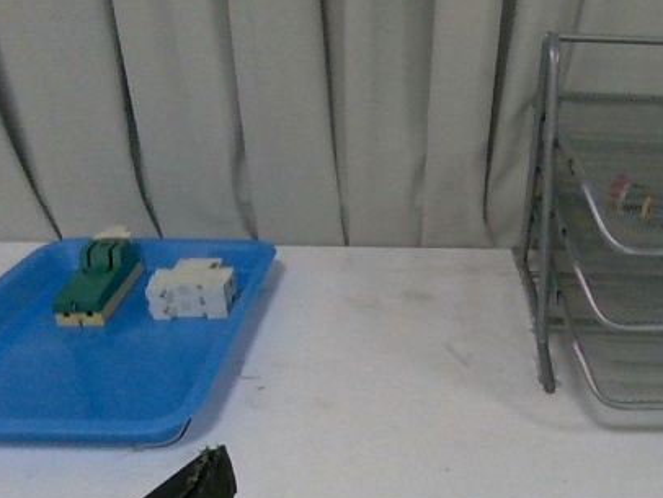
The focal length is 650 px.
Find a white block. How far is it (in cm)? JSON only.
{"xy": [191, 289], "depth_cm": 60.1}
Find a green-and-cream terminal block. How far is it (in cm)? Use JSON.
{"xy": [98, 281], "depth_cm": 63.0}
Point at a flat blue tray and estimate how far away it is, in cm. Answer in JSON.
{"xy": [18, 366], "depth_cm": 55.7}
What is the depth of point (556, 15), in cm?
60.6
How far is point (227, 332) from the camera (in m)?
0.566
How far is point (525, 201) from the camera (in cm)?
71.4
